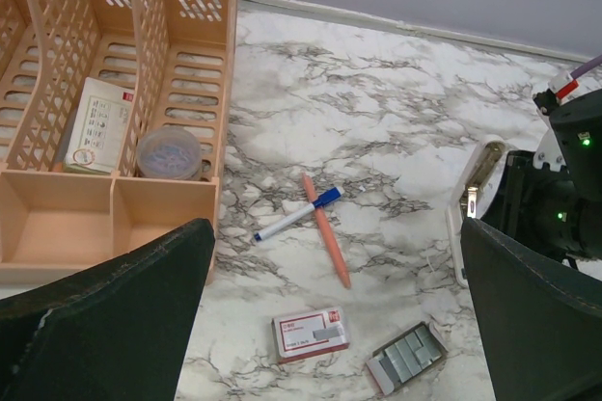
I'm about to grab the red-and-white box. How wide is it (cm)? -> 3.9 cm.
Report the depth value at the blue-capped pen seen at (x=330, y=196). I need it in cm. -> 46.5 cm.
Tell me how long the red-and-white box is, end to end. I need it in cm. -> 6.6 cm.
